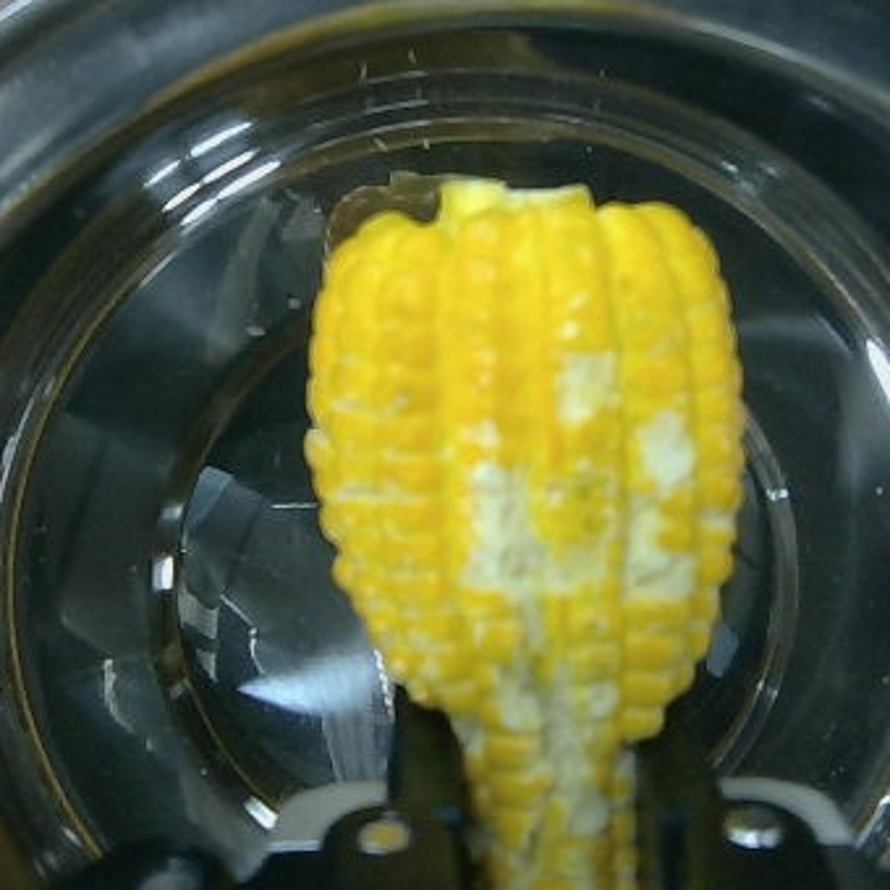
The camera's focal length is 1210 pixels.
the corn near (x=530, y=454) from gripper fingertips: 0.05 meters
